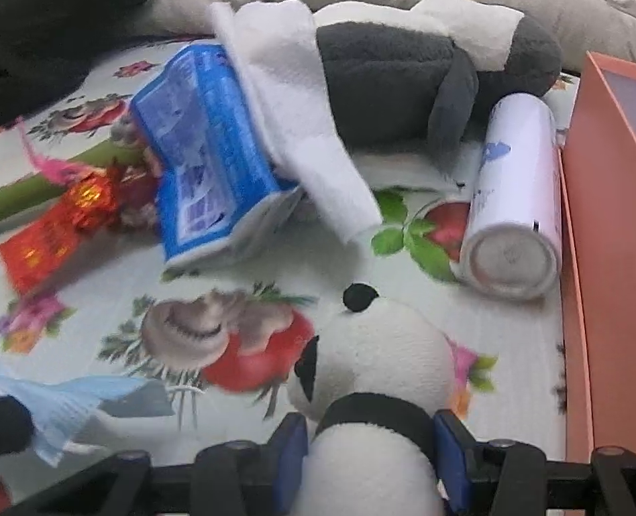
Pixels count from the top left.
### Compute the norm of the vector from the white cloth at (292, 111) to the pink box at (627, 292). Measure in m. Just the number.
0.22

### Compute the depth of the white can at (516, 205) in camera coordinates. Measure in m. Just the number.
0.27

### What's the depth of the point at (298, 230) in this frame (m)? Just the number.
0.34

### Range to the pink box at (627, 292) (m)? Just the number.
0.18

